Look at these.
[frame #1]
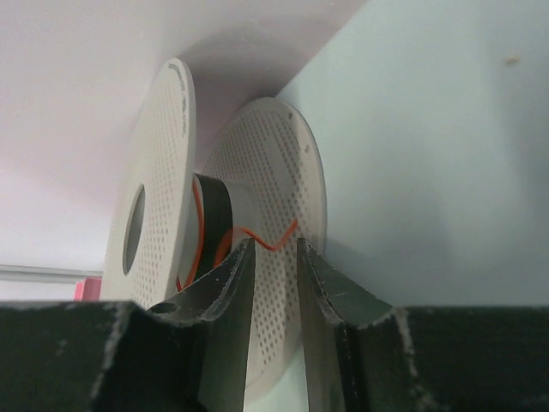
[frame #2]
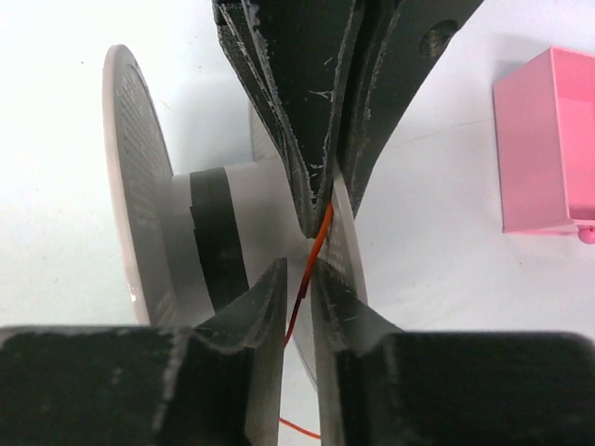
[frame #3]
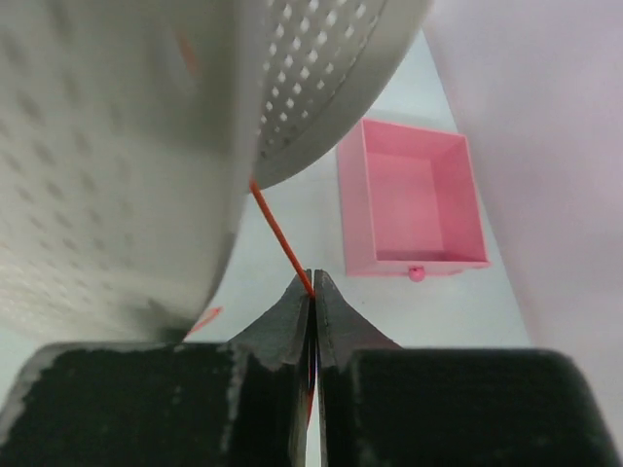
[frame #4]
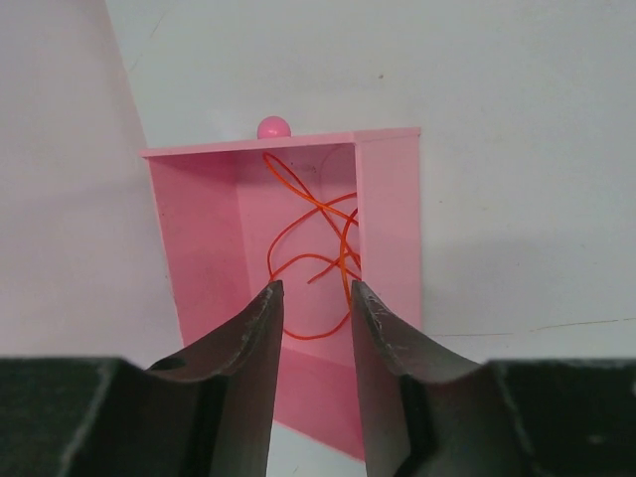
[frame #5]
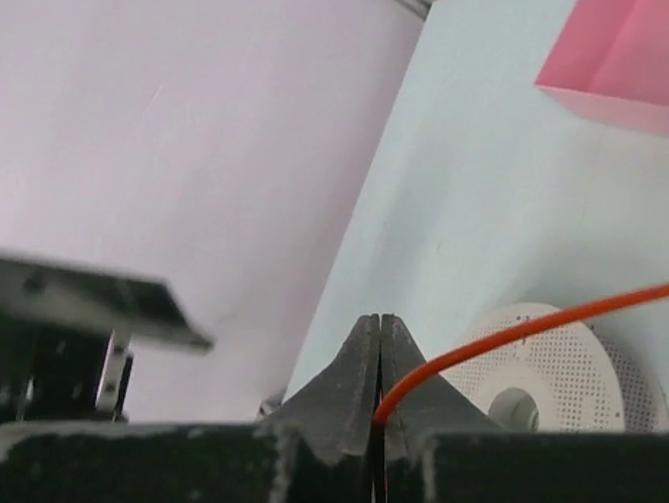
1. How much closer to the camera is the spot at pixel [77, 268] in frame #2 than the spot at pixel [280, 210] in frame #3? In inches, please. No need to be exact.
7 in
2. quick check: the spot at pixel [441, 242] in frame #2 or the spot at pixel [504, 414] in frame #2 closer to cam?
the spot at pixel [504, 414] in frame #2
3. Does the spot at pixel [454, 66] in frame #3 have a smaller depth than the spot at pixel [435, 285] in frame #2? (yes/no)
no
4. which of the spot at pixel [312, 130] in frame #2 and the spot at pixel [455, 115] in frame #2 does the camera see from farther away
the spot at pixel [455, 115] in frame #2
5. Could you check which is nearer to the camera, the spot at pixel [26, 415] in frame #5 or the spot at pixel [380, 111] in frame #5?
the spot at pixel [26, 415] in frame #5
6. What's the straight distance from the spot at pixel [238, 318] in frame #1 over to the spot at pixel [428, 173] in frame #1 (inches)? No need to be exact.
around 3 in
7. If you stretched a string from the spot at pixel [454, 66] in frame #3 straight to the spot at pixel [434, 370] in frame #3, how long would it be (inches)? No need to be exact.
around 25 in
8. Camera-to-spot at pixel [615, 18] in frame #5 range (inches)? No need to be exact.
around 21 in
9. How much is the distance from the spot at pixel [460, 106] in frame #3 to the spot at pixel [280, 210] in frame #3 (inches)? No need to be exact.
around 13 in
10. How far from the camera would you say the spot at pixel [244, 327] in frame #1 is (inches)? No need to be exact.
around 4 in
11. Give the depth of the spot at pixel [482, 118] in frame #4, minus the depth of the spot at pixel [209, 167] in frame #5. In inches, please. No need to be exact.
-27 in
